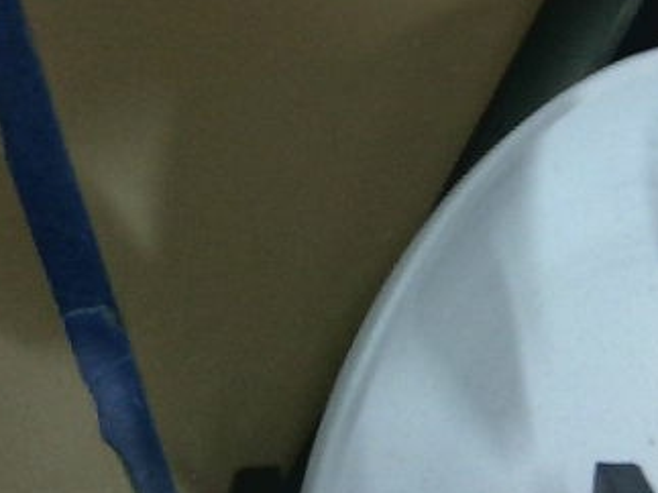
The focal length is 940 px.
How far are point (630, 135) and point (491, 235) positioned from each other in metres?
0.033

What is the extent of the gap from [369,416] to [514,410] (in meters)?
0.035

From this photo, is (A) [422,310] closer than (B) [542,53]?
Yes

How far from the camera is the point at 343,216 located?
0.189 meters

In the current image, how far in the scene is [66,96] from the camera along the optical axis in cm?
16.0

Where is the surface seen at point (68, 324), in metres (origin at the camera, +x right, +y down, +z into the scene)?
(-0.047, 0.014, 0.173)

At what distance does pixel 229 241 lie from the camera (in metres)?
0.180

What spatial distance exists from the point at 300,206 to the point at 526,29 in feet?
0.197

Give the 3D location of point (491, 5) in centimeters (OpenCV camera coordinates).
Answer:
(3.3, -4.9, 18.7)

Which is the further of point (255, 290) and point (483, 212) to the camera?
point (255, 290)

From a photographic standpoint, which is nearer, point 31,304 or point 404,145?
point 31,304

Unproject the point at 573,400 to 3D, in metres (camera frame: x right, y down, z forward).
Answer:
(0.049, 0.031, 0.191)

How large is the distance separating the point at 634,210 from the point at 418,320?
2.07 inches

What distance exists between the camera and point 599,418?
0.641ft

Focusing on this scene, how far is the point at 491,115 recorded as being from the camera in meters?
0.192

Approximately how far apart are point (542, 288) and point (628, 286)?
23 mm

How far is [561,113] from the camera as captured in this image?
16.2 cm

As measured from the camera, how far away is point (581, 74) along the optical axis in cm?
18.3

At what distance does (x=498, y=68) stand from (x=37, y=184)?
9.3cm

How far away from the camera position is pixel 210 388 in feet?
0.618

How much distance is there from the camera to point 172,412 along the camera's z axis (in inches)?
7.35
